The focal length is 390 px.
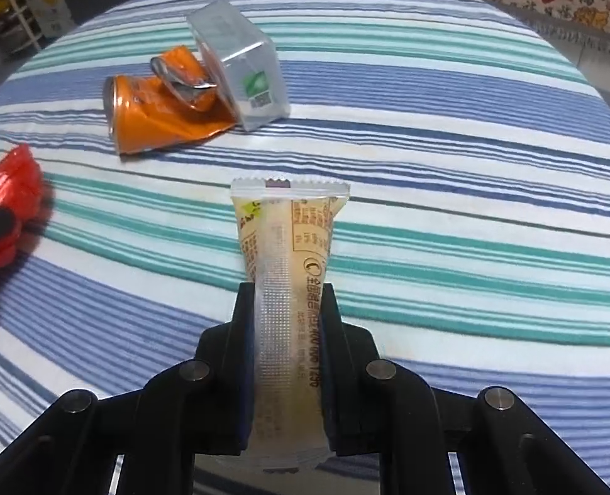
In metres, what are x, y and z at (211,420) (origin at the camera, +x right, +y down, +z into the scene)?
(-0.018, 0.036, 0.072)

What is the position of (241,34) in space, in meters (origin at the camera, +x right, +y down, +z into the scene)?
(-0.034, -0.118, 0.189)

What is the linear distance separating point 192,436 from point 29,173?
0.712ft

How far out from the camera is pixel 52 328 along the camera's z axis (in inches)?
6.86

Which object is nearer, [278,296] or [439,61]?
[278,296]

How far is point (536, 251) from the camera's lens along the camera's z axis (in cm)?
16.6

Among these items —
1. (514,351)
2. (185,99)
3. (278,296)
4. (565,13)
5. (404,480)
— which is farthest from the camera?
(565,13)

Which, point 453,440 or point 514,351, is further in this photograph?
point 514,351

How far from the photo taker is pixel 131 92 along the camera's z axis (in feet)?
0.671

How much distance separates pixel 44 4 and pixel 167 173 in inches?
68.46

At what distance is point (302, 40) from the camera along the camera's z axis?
11.06 inches

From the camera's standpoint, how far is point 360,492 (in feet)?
0.416

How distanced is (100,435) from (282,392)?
0.165 feet

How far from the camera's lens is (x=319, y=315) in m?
0.108

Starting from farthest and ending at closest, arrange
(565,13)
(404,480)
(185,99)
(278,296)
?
1. (565,13)
2. (185,99)
3. (278,296)
4. (404,480)

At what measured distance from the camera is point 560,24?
1.918 feet

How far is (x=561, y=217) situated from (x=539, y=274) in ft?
0.127

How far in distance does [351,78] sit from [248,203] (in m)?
0.162

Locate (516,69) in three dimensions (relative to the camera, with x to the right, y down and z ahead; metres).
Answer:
(0.162, -0.127, 0.235)

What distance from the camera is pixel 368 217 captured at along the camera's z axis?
7.41 inches

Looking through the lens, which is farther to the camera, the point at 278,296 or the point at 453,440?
the point at 278,296

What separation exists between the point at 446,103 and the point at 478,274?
0.389ft

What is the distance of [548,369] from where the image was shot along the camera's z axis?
138 mm
